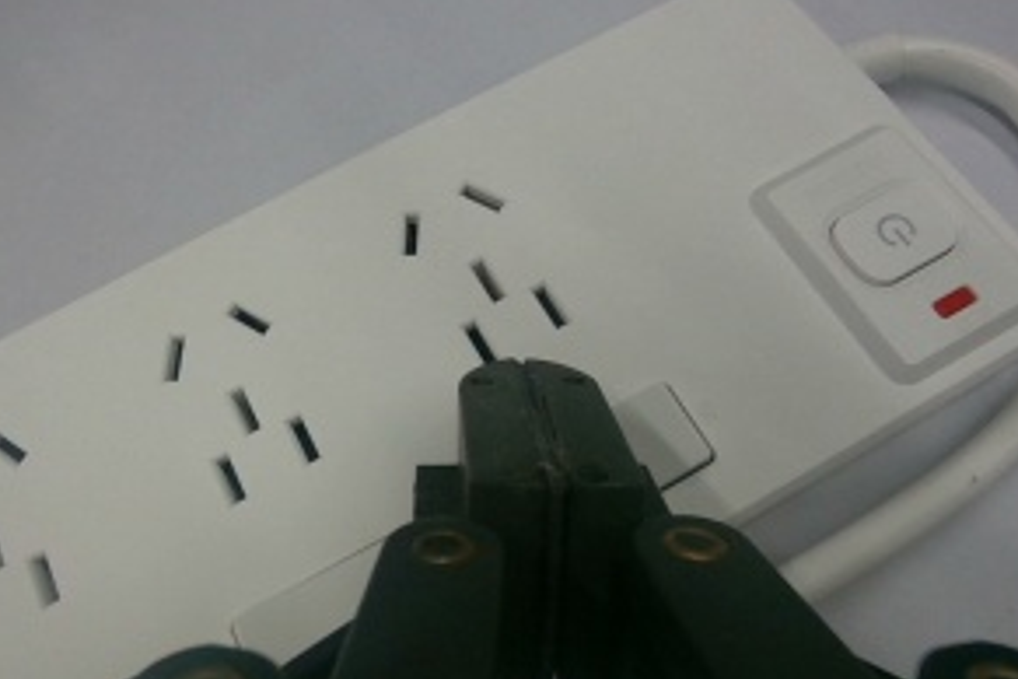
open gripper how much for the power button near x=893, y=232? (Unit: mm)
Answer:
13
